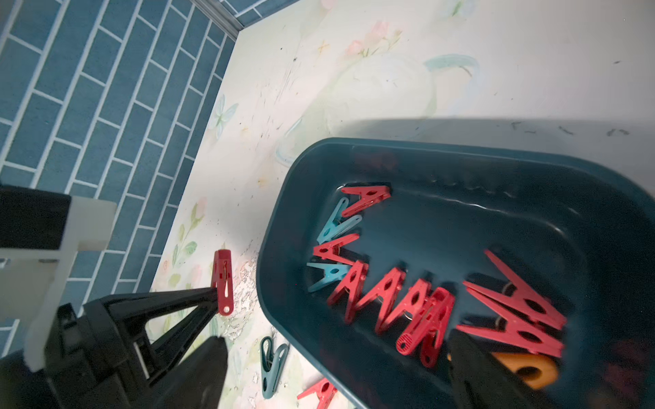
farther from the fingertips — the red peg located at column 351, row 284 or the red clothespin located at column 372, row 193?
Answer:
red clothespin
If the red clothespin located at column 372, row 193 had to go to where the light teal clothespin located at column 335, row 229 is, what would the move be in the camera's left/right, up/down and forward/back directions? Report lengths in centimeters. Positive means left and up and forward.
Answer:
(3.8, -3.6, 1.0)
